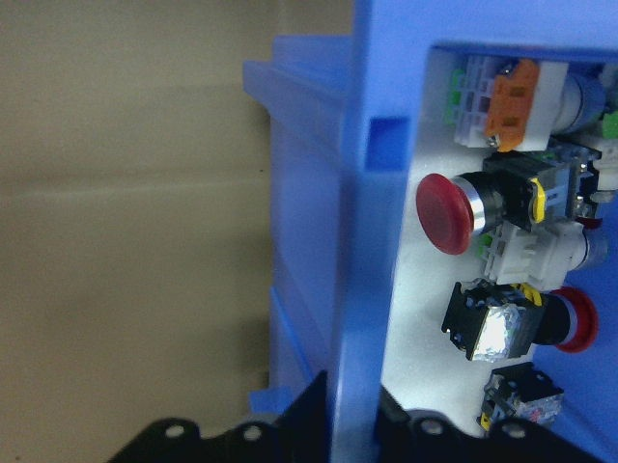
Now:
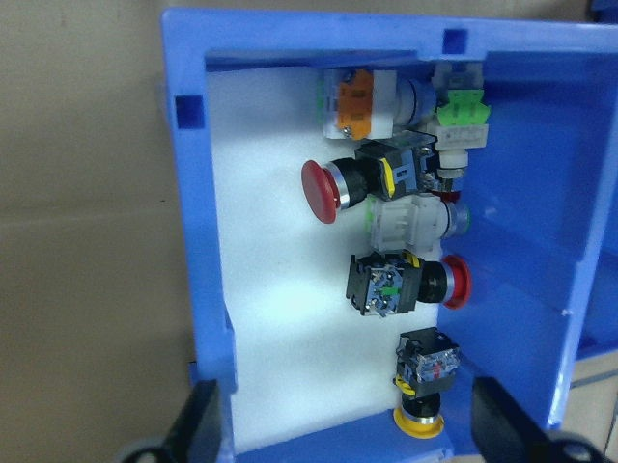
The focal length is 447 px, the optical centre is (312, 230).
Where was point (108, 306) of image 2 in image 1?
[207, 280]
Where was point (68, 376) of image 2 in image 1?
[165, 348]
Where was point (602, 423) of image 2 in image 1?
out of view
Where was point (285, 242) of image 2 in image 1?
hidden
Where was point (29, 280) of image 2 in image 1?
[134, 250]
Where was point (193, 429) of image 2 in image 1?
on the gripper
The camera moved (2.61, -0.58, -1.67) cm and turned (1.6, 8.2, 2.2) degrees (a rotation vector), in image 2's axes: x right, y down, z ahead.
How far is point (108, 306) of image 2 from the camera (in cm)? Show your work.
In image 1: (207, 280)
Lens distortion: small
With the camera's turn undone = (207, 280) rotated by (-1.6, -8.2, -2.2) degrees = (139, 301)
Disparity in x = 139 − 108 = 31 px
Pixels from centre = 139 − 312 = -173 px
Depth = (focal length × move right − pixels from centre × move ahead) / disparity = (447 × 2.61 − (-173) × (-1.67)) / 31 = (1166.67 − 288.91) / 31 = 877.76 / 31 = 28.3 cm
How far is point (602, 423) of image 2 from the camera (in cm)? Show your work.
In image 1: out of view, so can't triangulate
Depth by eye ≈ 52.7 cm
